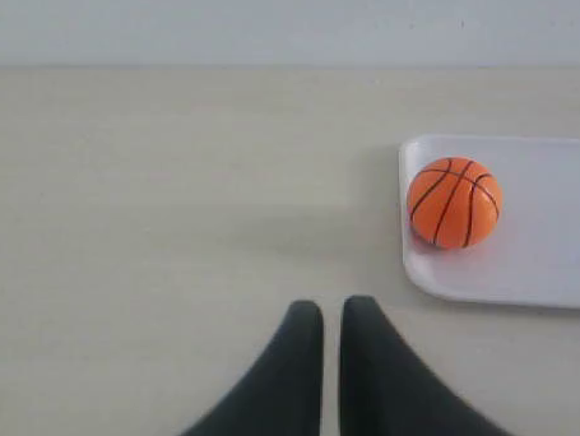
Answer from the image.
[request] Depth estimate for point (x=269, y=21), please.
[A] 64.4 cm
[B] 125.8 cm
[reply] [A]
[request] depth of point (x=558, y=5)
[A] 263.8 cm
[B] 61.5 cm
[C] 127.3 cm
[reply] [B]
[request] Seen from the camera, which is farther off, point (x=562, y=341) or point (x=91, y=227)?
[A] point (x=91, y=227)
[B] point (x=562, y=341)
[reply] [A]
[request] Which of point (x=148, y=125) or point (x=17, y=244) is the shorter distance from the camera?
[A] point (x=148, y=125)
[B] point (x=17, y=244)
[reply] [B]
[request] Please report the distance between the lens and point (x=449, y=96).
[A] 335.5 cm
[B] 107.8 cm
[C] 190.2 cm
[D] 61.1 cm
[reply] [D]
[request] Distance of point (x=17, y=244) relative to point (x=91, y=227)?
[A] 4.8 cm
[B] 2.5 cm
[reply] [A]
